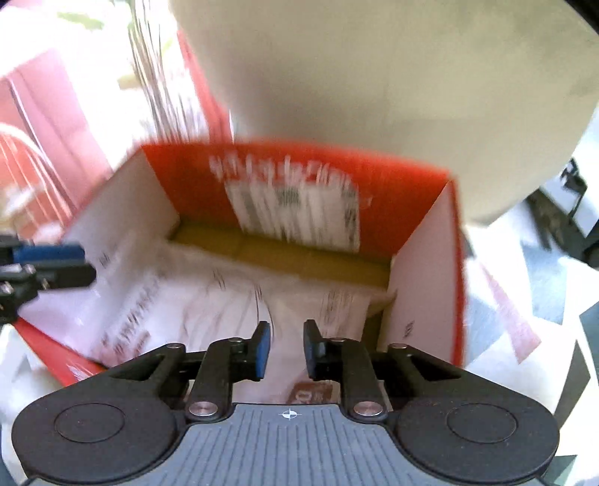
<question>How much distance lies between the spot at (377,231) and the spot at (79,274), point to point, in millimeters? Answer in a sentence.</question>
<answer>The estimated distance from the spot at (79,274) to the spot at (377,231) is 253 mm.</answer>
<question>From where this photo was taken, how far away is the spot at (79,274), in millimeters? Answer in a sentence.</question>
<answer>The spot at (79,274) has a depth from the camera of 155 mm.</answer>
<question>So is the spot at (414,58) further from the camera than 60 mm, would you say? Reply YES or NO.</question>
<answer>YES.</answer>
<question>Tell me the distance from the viewpoint to the spot at (367,78). Measure in millimeters. Answer in a sentence.</question>
<answer>Measured from the camera, the spot at (367,78) is 170 mm away.</answer>
<question>Please compare the spot at (422,224) and the spot at (369,278) and say which is nearer to the camera. Answer in a sentence.</question>
<answer>Between the spot at (422,224) and the spot at (369,278), the one more in the foreground is the spot at (422,224).</answer>
